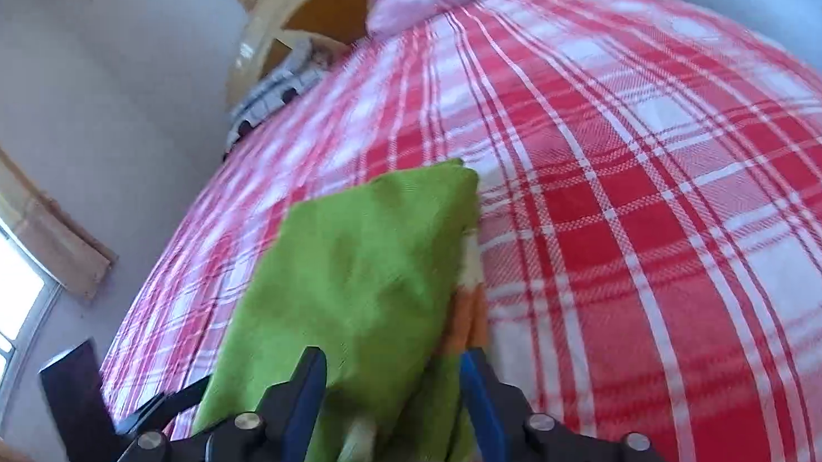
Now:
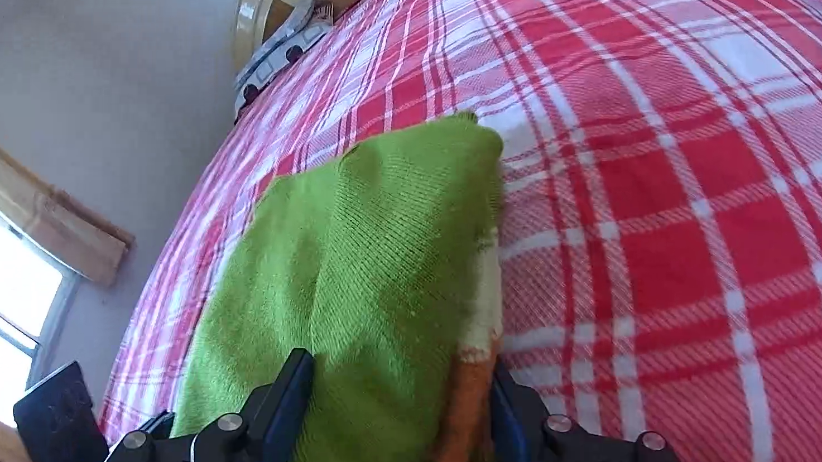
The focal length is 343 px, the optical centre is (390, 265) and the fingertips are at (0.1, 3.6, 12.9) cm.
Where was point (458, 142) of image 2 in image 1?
[451, 179]
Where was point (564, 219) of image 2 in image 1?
[520, 225]
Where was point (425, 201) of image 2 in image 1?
[429, 217]
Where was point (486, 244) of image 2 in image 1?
[469, 237]
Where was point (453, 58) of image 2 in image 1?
[446, 117]
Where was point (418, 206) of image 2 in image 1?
[425, 220]
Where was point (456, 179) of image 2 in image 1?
[448, 202]
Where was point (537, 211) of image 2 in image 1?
[502, 222]
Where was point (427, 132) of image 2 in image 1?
[430, 173]
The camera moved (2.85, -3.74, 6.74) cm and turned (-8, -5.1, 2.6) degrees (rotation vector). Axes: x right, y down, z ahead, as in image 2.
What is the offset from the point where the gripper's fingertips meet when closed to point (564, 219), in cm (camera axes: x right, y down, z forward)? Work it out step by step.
Match in image 1: (520, 225)
Lens distortion: large, but it mostly cancels out here
With the camera's turn undone = (520, 225) rotated by (8, 5.1, -2.6) degrees = (557, 166)
Disparity in y = 166 - 219 = -53 px
Pixels from centre = 166 - 265 = -99 px
Depth = (focal length · move down - pixels from centre · move ahead) / disparity = (343 · (-3.74) - (-99) · 6.74) / (-53) = (-1282.82 - (-667.26)) / (-53) = -615.56 / (-53) = 11.6 cm
Right of the camera ≈ 6.5 cm
Down from the camera ≈ -1.7 cm
From the fingertips = (right, down, depth) - fingertips = (6.5, -1.7, 11.6) - (0.1, 3.6, 12.9) = (6.4, -5.3, -1.3) cm
Between the fingers? no
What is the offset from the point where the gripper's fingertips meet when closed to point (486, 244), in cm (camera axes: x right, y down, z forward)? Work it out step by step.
Match in image 1: (469, 237)
Lens distortion: small
With the camera's turn undone = (469, 237) rotated by (8, 5.1, -2.6) degrees = (502, 182)
Disparity in y = 182 - 244 = -62 px
Pixels from centre = 182 - 265 = -83 px
Depth = (focal length · move down - pixels from centre · move ahead) / disparity = (343 · (-3.74) - (-83) · 6.74) / (-62) = (-1282.82 - (-559.42)) / (-62) = -723.4 / (-62) = 11.7 cm
Right of the camera ≈ 3.4 cm
Down from the camera ≈ -0.7 cm
From the fingertips = (right, down, depth) - fingertips = (3.4, -0.7, 11.7) - (0.1, 3.6, 12.9) = (3.3, -4.3, -1.2) cm
Between the fingers? no
